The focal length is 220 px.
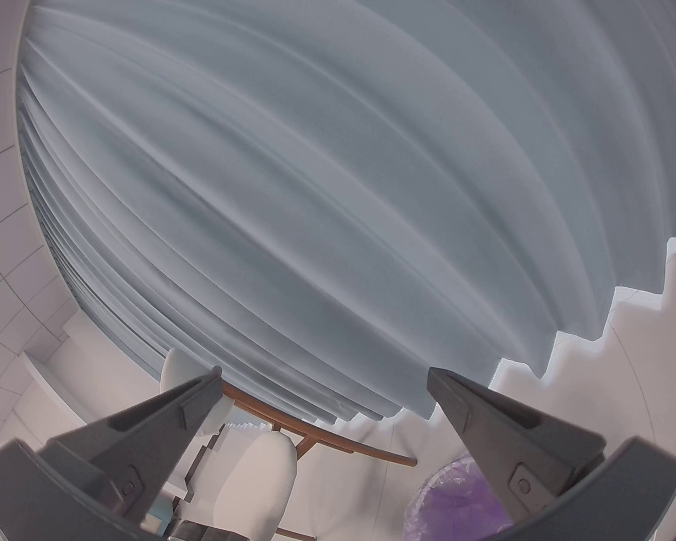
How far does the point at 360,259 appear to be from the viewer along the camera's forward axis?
454 mm

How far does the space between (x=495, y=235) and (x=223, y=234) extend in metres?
0.606

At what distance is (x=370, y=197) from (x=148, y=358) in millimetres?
2433

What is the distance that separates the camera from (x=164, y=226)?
18.33 inches

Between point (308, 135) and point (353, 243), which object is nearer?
point (308, 135)

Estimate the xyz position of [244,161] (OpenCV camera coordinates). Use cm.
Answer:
(-18.2, -21.3, 38.8)

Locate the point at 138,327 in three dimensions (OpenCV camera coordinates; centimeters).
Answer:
(-129.0, 37.8, 110.3)

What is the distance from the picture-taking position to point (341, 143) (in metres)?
0.286

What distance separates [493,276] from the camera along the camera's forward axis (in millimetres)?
363

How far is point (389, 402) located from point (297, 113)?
35.39 inches

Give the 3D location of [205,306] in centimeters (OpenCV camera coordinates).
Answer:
(-40.4, 11.2, 61.4)

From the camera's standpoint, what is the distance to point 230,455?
1.792 meters

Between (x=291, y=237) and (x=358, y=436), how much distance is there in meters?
0.928

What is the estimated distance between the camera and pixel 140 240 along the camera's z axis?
539 millimetres

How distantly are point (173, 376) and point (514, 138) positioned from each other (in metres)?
0.690

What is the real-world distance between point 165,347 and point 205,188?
1249 mm

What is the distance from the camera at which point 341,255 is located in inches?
17.41

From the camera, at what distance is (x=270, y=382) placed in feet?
2.880

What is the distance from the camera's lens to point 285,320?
54.1cm

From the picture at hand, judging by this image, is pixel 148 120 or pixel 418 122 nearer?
pixel 418 122

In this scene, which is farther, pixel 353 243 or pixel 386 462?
pixel 386 462

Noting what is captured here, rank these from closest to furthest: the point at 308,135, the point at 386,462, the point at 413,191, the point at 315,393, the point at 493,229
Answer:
the point at 308,135
the point at 413,191
the point at 493,229
the point at 386,462
the point at 315,393

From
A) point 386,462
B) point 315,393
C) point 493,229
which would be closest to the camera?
point 493,229
